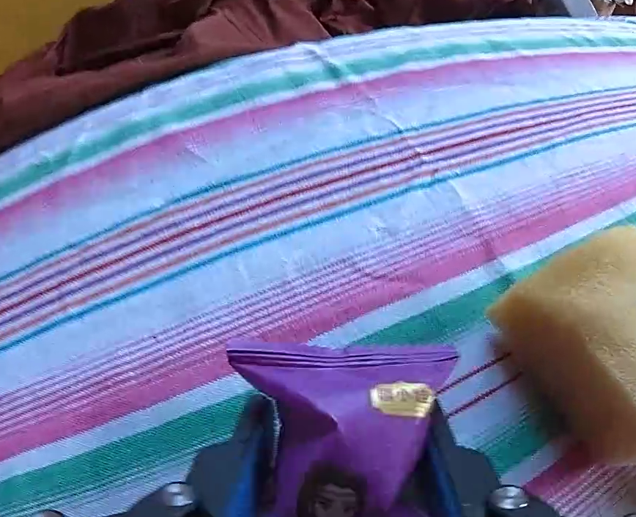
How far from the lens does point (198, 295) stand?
14.4 cm

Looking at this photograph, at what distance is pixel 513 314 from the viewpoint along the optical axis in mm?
124

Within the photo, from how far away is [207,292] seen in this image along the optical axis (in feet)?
0.47

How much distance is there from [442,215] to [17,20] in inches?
26.86

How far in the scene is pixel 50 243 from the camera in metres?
0.15

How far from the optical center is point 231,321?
5.48 inches

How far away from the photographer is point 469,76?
0.22 m

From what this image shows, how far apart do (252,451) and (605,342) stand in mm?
93

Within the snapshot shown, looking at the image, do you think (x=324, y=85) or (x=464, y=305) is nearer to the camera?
(x=464, y=305)

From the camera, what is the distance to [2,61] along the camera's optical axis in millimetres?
516

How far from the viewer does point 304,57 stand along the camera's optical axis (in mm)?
221

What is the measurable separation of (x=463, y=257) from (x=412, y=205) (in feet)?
0.09

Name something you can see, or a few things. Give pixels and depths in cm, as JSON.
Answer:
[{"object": "rust-coloured blanket", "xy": [227, 0], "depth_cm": 30.2}, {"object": "purple snack packet", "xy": [344, 440], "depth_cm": 8.8}, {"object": "striped tablecloth", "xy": [124, 235], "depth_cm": 15.7}]

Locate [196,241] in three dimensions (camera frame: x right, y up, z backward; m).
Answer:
(-0.043, 0.006, -0.156)

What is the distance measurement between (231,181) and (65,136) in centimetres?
9.7

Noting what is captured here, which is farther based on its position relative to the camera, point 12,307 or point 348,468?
point 12,307

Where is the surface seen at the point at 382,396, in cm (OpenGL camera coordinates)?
(1.4, -3.0, -9.6)

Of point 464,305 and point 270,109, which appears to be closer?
point 464,305
